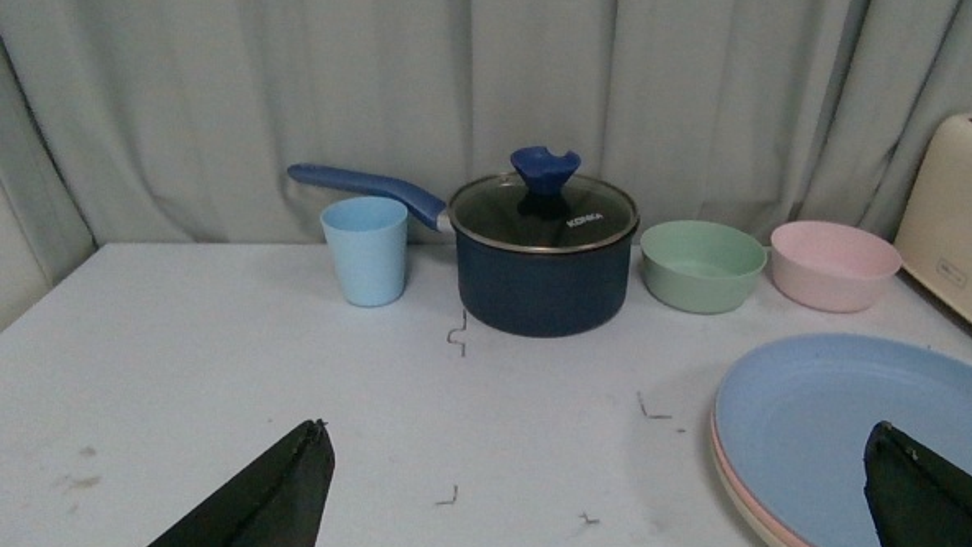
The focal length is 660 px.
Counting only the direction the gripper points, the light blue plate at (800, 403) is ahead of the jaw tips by 0.295 meters.
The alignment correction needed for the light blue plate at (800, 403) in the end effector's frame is 0.194 meters right and 0.243 meters down.
